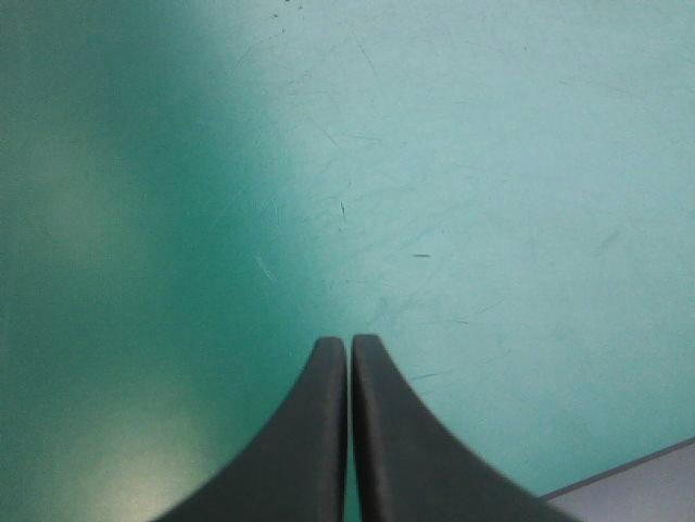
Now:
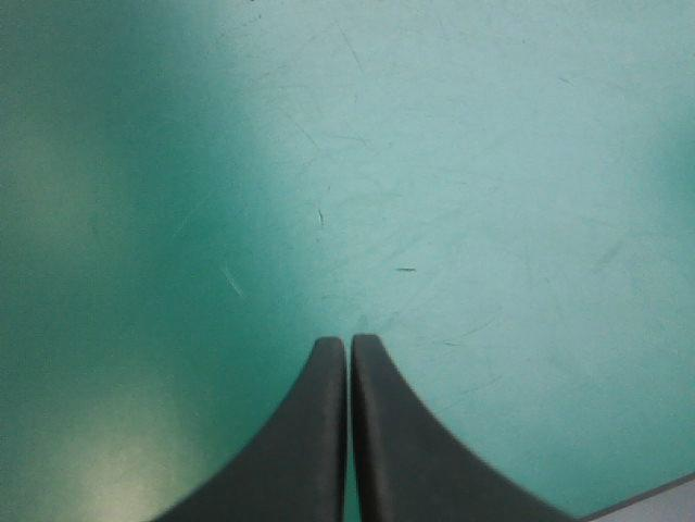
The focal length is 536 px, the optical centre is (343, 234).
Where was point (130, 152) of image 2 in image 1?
[169, 154]
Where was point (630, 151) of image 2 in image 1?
[626, 146]
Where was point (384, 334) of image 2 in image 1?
[402, 314]
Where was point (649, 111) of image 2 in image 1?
[643, 109]
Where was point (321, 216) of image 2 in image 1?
[343, 209]
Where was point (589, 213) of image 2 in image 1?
[589, 202]
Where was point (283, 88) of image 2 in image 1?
[306, 94]
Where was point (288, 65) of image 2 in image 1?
[310, 74]
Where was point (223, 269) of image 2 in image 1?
[254, 257]
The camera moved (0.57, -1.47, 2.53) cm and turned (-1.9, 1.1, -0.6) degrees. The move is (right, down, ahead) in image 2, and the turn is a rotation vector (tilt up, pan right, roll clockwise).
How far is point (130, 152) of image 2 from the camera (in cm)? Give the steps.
In image 1: (169, 154)
Lens distortion: small
With the camera's turn undone = (169, 154) rotated by (1.9, -1.1, 0.6) degrees = (157, 133)
Shift in x = 157 - 130 = 27 px
Pixels from centre = 157 - 343 = -186 px
Depth = (focal length * move right - pixels from centre * move ahead) / shift = (536 * 0.57 - (-186) * 2.53) / 27 = (305.52 - (-470.58)) / 27 = 776.1 / 27 = 28.7 cm
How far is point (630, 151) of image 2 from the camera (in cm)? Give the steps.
In image 1: (626, 146)
Lens distortion: small
With the camera's turn undone = (626, 146) rotated by (1.9, -1.1, 0.6) degrees = (616, 132)
Shift in y = 132 - 151 = -19 px
Pixels from centre = 132 - 234 = -102 px
Depth = (focal length * move down - pixels from centre * move ahead) / shift = (536 * (-1.47) - (-102) * 2.53) / (-19) = (-787.92 - (-258.06)) / (-19) = -529.86 / (-19) = 27.9 cm
